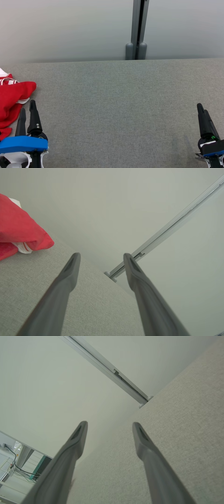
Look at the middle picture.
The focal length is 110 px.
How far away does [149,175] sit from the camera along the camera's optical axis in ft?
1.860

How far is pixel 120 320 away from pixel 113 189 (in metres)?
0.588

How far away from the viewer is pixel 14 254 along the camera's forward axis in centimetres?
23.1

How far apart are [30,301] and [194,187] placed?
31.96 inches

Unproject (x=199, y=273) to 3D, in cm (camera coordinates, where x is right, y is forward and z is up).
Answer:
(58.5, 77.9, -14.4)

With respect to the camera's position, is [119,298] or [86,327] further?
[119,298]

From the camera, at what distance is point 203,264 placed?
75.3 cm

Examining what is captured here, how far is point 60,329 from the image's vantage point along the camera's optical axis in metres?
0.061

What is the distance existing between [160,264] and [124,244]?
27.8 centimetres

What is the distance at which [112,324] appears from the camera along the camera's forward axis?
0.300m

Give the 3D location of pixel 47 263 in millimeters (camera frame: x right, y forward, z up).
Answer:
(-165, 282, -31)

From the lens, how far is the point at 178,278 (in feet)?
2.624

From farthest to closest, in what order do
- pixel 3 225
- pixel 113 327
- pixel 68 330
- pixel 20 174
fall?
pixel 20 174
pixel 113 327
pixel 68 330
pixel 3 225

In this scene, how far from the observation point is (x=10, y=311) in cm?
16.4

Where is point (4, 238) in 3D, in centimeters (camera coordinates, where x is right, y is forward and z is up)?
(-18.1, 17.6, 2.3)

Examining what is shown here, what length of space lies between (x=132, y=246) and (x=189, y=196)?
0.399 metres

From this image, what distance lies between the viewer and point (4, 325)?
0.150 meters

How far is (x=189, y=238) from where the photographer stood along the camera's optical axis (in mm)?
689

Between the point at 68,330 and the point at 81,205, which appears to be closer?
the point at 68,330

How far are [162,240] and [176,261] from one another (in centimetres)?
17.7

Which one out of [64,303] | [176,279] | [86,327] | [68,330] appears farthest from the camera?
[176,279]

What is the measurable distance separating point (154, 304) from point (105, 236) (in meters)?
0.647

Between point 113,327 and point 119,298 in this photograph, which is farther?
point 119,298
